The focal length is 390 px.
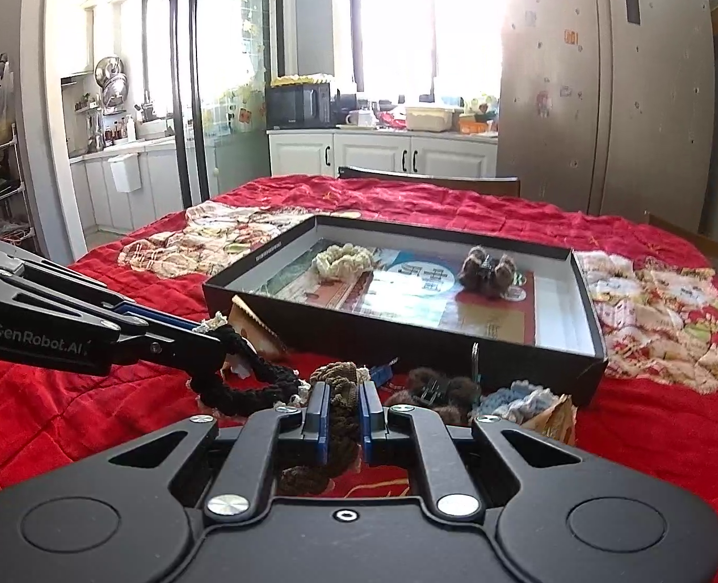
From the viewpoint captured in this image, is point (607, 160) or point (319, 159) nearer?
point (607, 160)

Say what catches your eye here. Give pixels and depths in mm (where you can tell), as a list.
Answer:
- brown fuzzy clip (431, 389): 224 mm
- brown crochet scrunchie (340, 387)

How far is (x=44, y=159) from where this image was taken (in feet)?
3.513

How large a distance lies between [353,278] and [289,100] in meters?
2.058

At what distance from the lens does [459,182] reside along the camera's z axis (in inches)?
35.29

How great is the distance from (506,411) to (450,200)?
1.777 feet

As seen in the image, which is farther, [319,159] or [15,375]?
[319,159]

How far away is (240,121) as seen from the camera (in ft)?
6.936

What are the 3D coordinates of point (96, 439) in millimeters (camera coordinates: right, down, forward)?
(-173, 98, 203)

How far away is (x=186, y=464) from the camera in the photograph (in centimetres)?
6.5

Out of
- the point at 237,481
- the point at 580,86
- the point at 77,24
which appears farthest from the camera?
the point at 77,24

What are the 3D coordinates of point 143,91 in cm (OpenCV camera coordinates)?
(-213.5, -202.3, 310.4)

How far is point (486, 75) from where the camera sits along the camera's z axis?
6.340 ft

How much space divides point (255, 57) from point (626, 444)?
2.654m

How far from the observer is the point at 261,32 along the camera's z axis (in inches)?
82.56

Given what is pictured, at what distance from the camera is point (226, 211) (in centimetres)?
66.8

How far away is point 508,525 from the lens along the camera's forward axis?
0.048m

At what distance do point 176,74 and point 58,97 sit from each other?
2.349 ft
